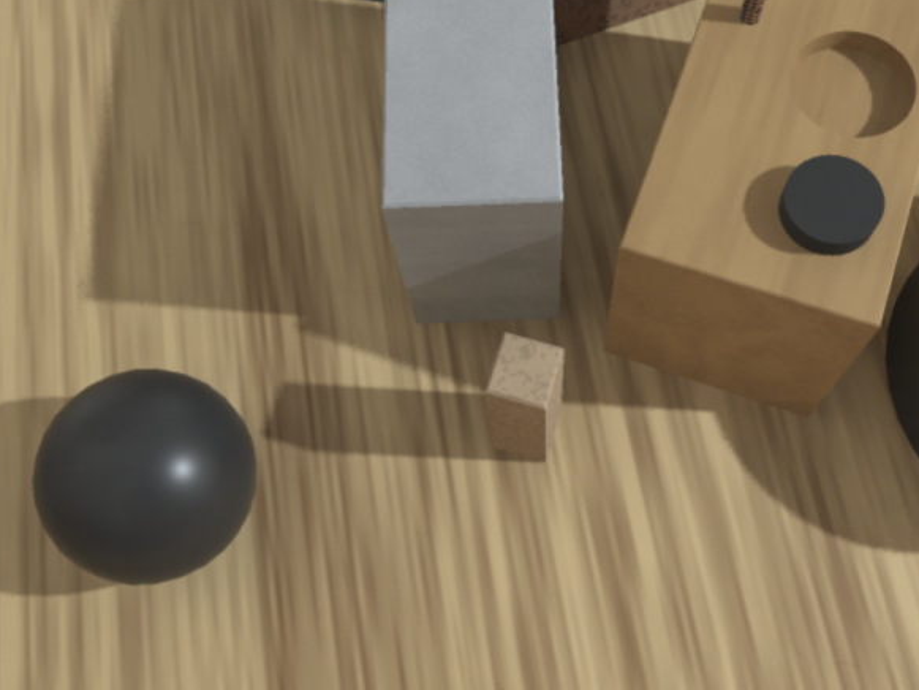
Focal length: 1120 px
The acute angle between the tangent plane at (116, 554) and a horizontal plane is 57 deg.
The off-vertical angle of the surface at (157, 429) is 67 deg.
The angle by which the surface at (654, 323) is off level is 90 deg.
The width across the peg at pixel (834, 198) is 2.3 centimeters.
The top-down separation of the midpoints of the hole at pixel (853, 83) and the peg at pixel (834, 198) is 3.7 centimeters.
